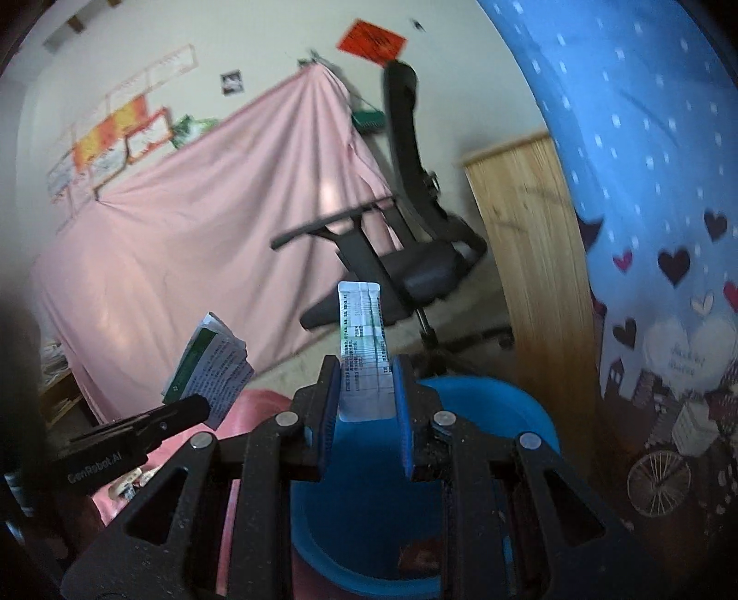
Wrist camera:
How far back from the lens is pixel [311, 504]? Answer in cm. 22.6cm
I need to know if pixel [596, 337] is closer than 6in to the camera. no
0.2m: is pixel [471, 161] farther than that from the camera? yes
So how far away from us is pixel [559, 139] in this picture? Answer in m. 0.160m
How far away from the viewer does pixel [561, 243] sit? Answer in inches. 16.5in
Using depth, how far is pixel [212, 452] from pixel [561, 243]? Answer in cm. 55.4cm
